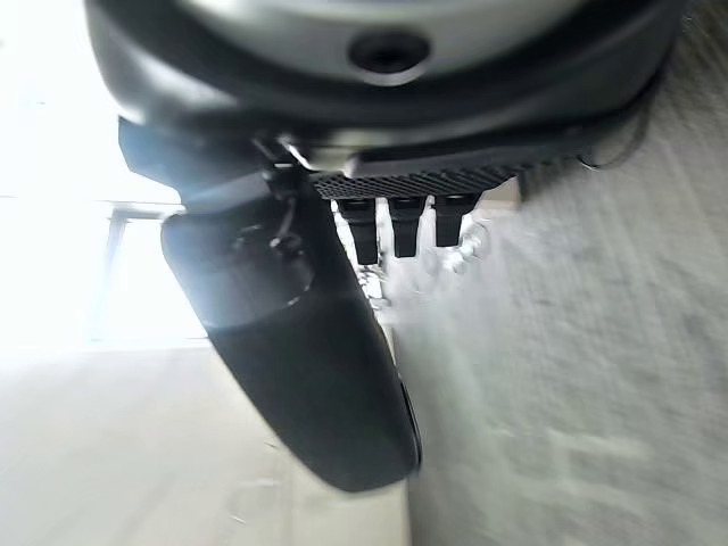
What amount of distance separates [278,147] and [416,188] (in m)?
0.045

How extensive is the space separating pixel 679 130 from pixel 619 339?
44.8 centimetres

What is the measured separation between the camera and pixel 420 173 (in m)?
0.064

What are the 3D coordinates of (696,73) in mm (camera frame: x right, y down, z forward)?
(614, -386, 615)

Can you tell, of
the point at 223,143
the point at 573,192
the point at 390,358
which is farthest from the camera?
the point at 573,192

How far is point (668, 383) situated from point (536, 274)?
17.19 inches

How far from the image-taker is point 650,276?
0.723m

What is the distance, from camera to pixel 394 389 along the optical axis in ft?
0.243

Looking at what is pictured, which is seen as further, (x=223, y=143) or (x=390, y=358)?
(x=390, y=358)

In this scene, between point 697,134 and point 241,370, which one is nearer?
point 241,370

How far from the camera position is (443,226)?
160mm

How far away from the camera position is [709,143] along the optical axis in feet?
1.990

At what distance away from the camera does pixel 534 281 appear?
106.5cm

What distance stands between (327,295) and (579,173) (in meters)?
1.034

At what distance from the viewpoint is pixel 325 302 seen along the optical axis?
0.216 feet

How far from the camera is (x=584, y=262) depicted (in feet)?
2.890

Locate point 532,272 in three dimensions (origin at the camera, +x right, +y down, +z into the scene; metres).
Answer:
(0.533, -0.036, 1.070)

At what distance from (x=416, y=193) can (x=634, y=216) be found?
2.896ft

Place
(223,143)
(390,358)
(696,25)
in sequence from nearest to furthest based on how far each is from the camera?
(223,143)
(390,358)
(696,25)

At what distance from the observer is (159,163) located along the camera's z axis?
0.057 metres

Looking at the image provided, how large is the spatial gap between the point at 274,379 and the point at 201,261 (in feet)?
0.085

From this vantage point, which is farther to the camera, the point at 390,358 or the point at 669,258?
the point at 669,258

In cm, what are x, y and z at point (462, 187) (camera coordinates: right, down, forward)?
(2.5, -2.4, 8.4)
